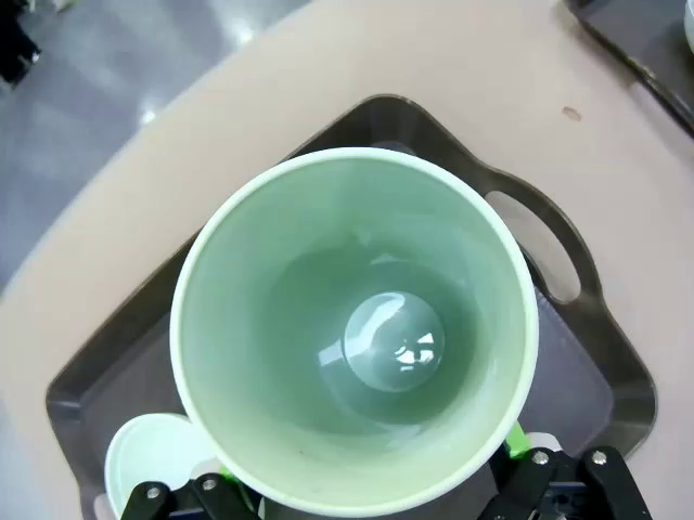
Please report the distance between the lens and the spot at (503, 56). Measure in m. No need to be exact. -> ~0.28 metres
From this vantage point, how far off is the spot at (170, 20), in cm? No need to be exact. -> ~139 centimetres
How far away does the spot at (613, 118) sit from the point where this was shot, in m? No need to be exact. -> ~0.26 metres
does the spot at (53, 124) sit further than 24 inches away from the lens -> yes
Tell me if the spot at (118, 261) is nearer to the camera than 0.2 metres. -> no
